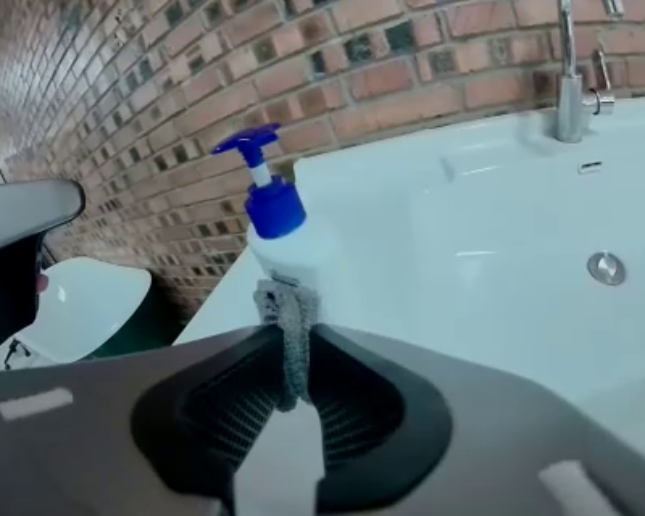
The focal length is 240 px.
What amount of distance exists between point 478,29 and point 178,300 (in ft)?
4.621

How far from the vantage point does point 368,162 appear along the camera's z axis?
0.407m

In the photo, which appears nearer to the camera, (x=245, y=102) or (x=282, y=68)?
(x=282, y=68)

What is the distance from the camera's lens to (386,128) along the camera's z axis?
0.394 metres

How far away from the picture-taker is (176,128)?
0.480 meters

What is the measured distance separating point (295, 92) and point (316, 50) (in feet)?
0.283

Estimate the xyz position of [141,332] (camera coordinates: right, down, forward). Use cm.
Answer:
(-67.3, 31.4, 79.0)

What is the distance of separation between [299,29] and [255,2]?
102 millimetres

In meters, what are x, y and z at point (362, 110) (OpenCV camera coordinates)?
(0.076, -0.259, 0.381)

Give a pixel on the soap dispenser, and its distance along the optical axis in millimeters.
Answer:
(270, 226), 119 millimeters

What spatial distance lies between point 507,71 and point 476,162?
172 mm

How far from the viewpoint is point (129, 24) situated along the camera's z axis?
30.4 centimetres

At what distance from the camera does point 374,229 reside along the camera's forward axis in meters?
0.329

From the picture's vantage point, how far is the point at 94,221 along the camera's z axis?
0.899 meters

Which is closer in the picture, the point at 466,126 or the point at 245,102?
the point at 466,126

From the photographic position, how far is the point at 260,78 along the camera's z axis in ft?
1.220

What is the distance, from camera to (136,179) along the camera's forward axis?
634 millimetres

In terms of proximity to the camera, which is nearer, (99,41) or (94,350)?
(99,41)
